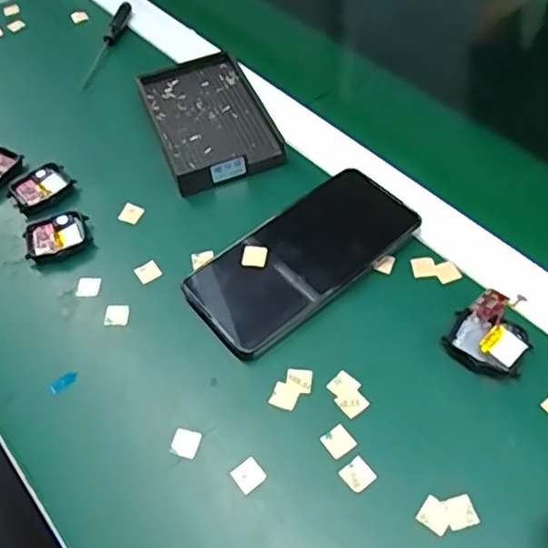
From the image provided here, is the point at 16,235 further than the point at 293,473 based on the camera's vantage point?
Yes

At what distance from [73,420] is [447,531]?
0.742 ft

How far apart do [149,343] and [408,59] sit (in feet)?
3.325

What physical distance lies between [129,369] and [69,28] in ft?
1.371

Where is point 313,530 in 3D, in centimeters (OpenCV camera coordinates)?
(2.1, 13.8, 32.8)

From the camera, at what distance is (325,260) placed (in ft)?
1.361

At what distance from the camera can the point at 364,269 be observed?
16.27 inches

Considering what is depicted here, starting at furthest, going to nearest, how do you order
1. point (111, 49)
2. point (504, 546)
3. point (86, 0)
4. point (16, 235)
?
point (86, 0)
point (111, 49)
point (16, 235)
point (504, 546)

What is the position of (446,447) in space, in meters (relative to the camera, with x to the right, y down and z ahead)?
(0.098, 0.099, 0.348)

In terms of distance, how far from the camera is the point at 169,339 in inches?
15.77

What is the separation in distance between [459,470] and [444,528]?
0.033 m

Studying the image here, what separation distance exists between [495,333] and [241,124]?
26.6 centimetres

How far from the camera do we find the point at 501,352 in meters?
0.368

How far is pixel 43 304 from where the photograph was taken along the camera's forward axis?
16.82 inches

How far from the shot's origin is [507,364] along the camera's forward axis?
0.367m

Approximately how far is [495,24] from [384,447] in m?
1.114

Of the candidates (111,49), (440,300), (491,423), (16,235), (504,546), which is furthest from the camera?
(111,49)

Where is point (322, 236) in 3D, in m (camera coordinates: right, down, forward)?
(0.034, -0.026, 0.423)

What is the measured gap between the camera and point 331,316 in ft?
1.319

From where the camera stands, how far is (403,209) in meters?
0.434

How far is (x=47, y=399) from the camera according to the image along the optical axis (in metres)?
0.384

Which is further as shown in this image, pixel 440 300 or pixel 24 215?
pixel 24 215

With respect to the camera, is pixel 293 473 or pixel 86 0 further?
pixel 86 0
